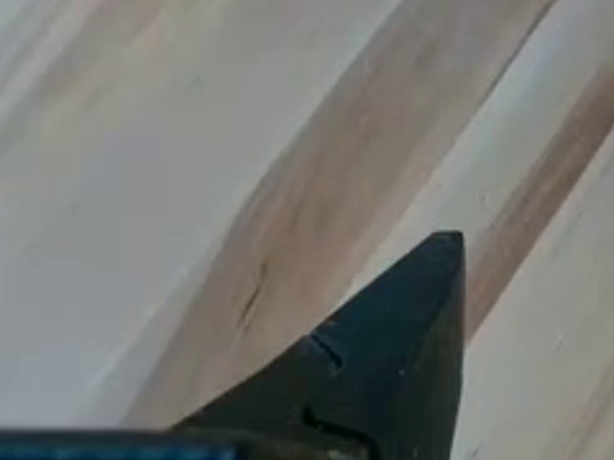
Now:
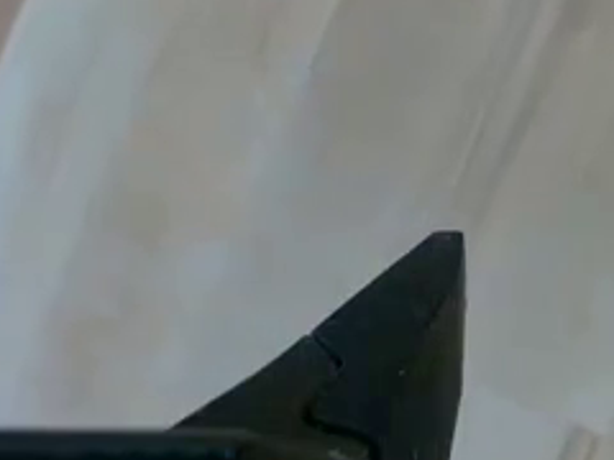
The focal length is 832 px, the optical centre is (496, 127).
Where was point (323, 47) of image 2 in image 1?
out of view
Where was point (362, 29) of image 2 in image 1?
out of view
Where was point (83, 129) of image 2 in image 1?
out of view
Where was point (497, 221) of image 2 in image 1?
out of view
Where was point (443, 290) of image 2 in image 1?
on the gripper
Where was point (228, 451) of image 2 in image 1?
on the gripper
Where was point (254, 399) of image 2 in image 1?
on the gripper
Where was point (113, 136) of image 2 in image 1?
out of view
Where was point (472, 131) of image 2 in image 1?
out of view
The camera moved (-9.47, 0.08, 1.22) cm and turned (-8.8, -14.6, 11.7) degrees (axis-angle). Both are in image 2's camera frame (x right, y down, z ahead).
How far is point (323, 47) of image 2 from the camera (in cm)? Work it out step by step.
Match in image 1: out of view, so can't triangulate
Depth by eye ≈ 25.9 cm
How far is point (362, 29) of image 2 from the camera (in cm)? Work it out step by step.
Match in image 1: out of view, so can't triangulate
Depth by eye ≈ 25.9 cm
